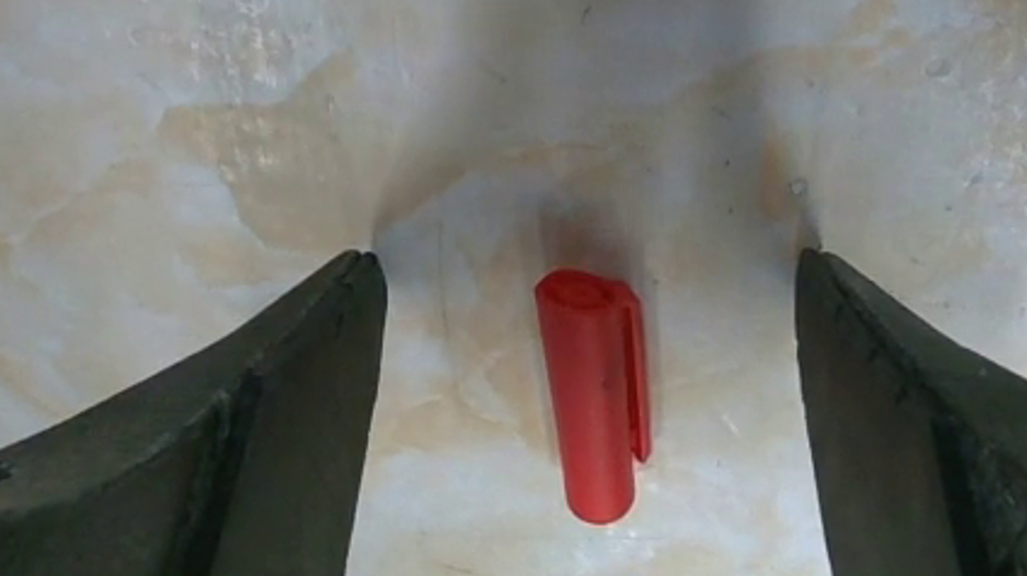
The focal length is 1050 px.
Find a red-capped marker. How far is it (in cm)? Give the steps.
Position in the image: (594, 340)
Opposite edges: (554, 401), (647, 386)
Size in the image = sqrt((647 - 554)^2 + (401 - 386)^2) = 94 px
Physical size ≈ 1.4 cm
Distance from the camera = focal length * physical size / size in the image = 1050 * 1.4 / 94 = 15.6 cm
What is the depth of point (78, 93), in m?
0.15
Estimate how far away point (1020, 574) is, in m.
0.07
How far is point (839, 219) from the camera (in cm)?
14.7
